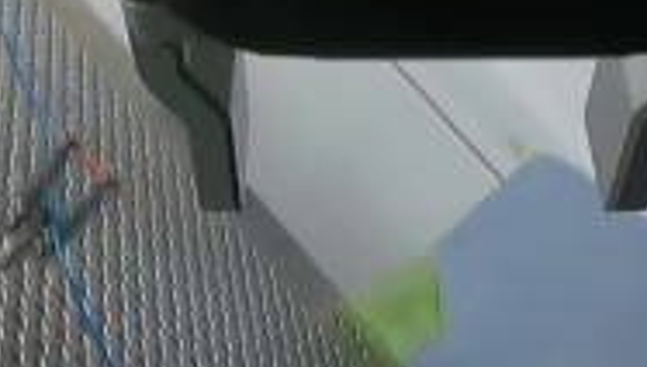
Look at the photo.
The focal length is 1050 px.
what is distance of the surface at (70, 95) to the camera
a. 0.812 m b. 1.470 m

a

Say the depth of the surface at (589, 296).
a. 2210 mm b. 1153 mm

b

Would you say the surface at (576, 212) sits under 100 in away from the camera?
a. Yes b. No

a

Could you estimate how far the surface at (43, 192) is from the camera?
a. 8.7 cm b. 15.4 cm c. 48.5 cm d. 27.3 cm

c

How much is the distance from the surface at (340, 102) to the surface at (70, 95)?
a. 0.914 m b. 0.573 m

b

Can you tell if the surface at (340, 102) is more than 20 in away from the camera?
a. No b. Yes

b

